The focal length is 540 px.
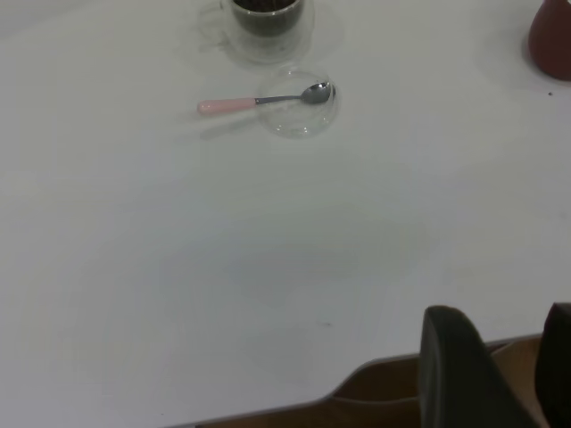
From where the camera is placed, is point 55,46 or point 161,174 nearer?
point 161,174

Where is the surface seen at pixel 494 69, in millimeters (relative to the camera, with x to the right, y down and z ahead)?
(218, -162, 592)

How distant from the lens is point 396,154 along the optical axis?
552 mm

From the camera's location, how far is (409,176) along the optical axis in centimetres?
54.0

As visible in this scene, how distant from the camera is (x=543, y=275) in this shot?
0.489m

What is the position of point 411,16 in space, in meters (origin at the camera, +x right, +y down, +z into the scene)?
(0.138, -0.235, 0.633)

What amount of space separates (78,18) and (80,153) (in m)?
0.195

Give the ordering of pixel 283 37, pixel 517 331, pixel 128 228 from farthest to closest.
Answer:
1. pixel 283 37
2. pixel 128 228
3. pixel 517 331

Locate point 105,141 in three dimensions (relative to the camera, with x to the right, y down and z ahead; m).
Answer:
(-0.194, -0.083, 0.573)

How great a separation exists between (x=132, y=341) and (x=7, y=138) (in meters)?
0.268

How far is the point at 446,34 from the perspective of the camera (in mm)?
617

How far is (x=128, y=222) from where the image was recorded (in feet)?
1.741

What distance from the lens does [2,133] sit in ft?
1.909

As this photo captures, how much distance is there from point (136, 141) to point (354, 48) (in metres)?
0.261

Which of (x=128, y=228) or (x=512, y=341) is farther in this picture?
(x=128, y=228)

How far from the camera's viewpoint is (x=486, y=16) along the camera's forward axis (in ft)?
2.055

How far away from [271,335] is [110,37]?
1.315ft

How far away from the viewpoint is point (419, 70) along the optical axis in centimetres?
59.7

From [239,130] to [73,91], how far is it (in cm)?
19.2

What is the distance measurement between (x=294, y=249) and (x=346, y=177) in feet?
0.302

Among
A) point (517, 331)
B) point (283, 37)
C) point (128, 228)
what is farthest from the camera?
point (283, 37)

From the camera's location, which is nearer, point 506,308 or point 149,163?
point 506,308

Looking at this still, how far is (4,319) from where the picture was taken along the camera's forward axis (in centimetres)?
49.2
